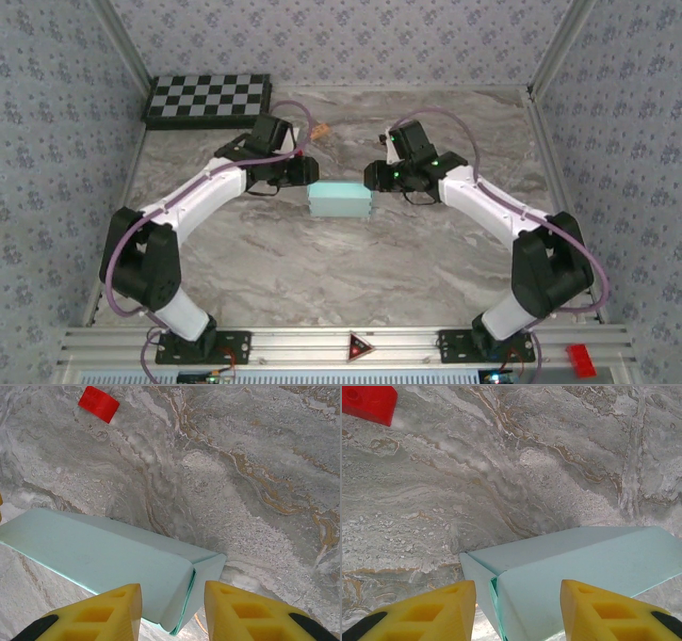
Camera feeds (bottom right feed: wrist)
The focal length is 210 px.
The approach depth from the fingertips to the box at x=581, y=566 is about 3.8 cm.
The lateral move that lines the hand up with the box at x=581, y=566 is 4.1 cm right.
